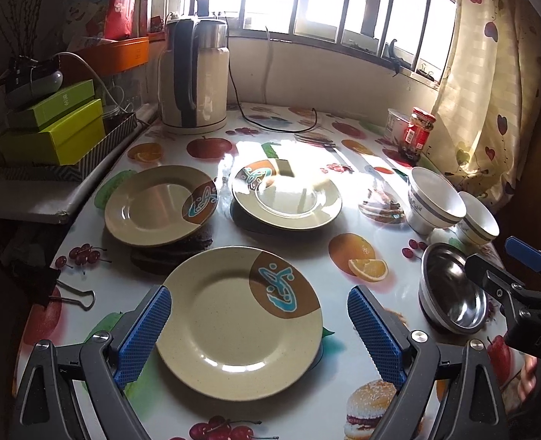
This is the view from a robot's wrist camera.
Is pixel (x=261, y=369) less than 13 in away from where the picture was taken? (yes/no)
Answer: Yes.
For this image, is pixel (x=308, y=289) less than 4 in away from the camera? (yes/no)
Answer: No.
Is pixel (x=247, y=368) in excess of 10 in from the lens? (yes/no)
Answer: No.
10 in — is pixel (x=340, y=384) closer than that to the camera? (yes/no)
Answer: Yes.
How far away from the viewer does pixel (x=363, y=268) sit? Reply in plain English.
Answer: Somewhere near 10.1 in.
